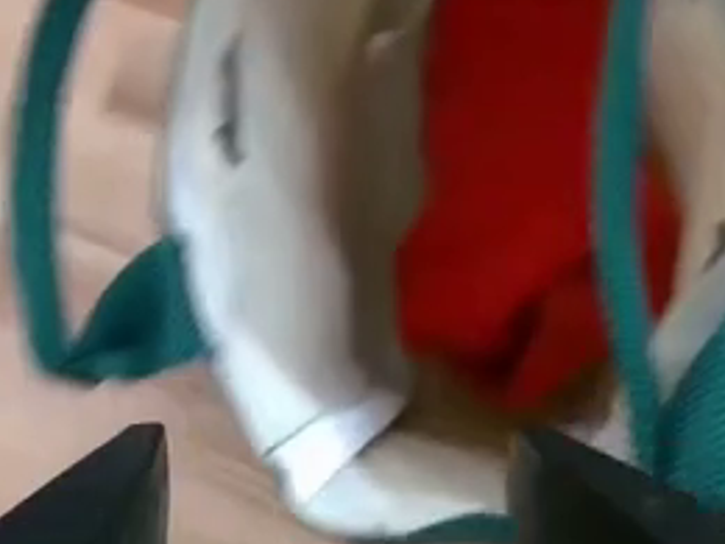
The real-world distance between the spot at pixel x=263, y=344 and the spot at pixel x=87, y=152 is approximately 7.2 inches.
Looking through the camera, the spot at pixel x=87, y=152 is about 13.7 inches away.
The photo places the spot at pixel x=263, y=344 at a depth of 7.8 inches.
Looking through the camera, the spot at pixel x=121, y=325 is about 7.2 inches away.
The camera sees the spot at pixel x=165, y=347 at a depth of 7.0 inches.
